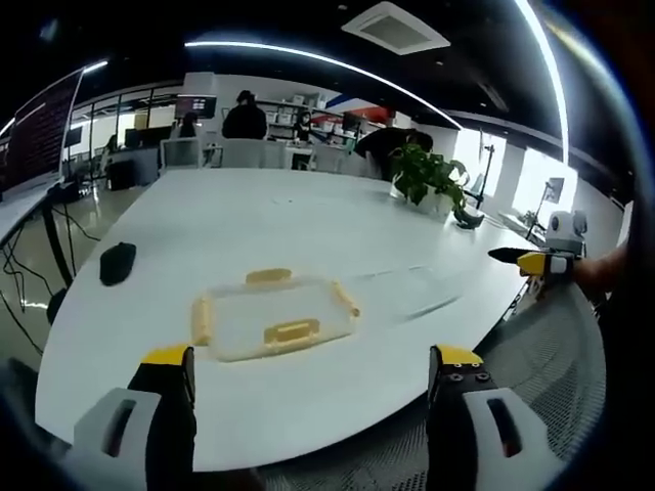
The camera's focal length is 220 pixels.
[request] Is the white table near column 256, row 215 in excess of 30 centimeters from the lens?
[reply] yes
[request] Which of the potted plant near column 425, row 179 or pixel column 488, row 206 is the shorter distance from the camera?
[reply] the potted plant near column 425, row 179
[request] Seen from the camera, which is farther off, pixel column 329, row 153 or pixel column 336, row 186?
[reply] pixel column 329, row 153
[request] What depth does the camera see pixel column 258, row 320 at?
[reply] 24.0 centimeters
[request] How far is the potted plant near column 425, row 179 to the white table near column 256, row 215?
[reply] 66.2 centimeters
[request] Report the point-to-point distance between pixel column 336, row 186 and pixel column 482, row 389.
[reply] 97.1 centimeters
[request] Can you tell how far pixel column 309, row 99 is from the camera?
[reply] 503.7 centimeters
